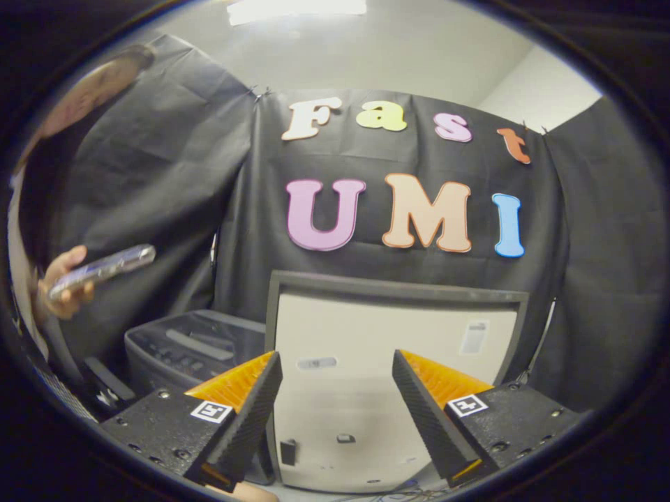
Q1. what's the real distance the spot at pixel (467, 191) to the spot at pixel (226, 265)
A1. about 0.497 m

Q2. I'd like the distance from the camera to the spot at pixel (350, 118).
A2. about 0.392 m

Q3. Find the distance between the spot at pixel (494, 172) and the camera.
A3. about 0.377 m

Q4. How far into the scene is the spot at pixel (380, 188), counting from the camera?
A4. about 0.396 m

Q5. Between the spot at pixel (494, 172) and the spot at pixel (162, 150), what's the distance?
A5. about 0.695 m

